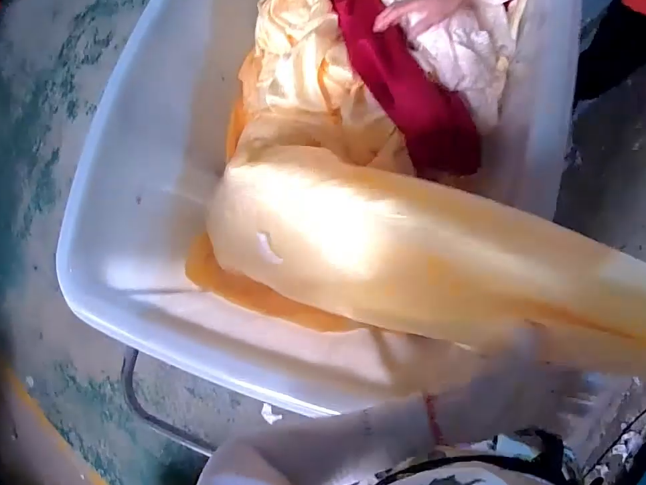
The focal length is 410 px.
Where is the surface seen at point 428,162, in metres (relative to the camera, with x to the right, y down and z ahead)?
(0.176, -0.136, 0.667)

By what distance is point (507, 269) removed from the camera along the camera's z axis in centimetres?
29.1

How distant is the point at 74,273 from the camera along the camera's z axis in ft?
2.097

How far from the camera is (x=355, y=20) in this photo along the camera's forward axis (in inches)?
30.87

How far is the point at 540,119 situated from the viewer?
0.478m

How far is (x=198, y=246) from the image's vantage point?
3.069ft

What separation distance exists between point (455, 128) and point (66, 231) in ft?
2.346

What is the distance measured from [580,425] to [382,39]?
135.0 cm

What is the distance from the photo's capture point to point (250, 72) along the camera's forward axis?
936 mm

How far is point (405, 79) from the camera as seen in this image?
0.671 metres

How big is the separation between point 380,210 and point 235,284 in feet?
1.996

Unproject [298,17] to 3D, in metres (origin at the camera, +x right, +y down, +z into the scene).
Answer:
(-0.076, -0.503, 0.830)

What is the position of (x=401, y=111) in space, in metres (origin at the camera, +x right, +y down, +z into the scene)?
(0.126, -0.221, 0.657)

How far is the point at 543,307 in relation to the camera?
0.274 metres

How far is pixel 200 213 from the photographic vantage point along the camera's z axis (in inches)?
36.70
